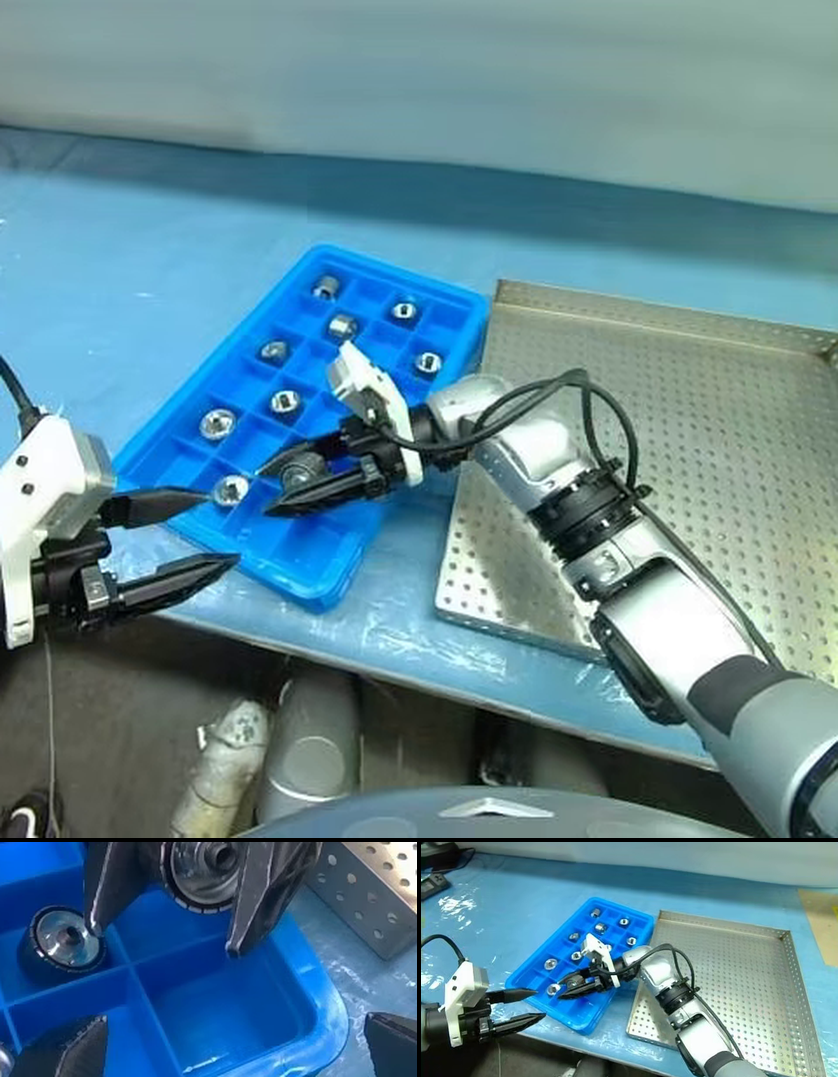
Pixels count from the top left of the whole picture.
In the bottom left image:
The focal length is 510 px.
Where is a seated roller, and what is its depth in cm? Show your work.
Position in the image: (60, 941)
Endpoints: (31, 920), (80, 974)
Apparent size = sqrt((80 - 31)^2 + (974 - 920)^2) = 73 px
Real size: about 3.1 cm
Depth = focal length * real size / apparent size = 510 * 3.1 / 73 = 21.7 cm
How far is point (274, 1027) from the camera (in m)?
0.217
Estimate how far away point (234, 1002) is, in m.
0.237
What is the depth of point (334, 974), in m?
0.274
